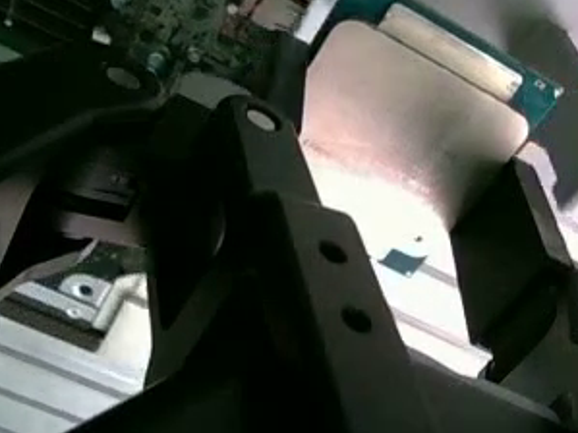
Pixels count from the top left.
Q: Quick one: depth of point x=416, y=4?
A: 13.2 cm
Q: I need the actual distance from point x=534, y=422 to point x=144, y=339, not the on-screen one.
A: 20.3 cm
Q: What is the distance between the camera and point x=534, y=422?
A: 8.7 cm
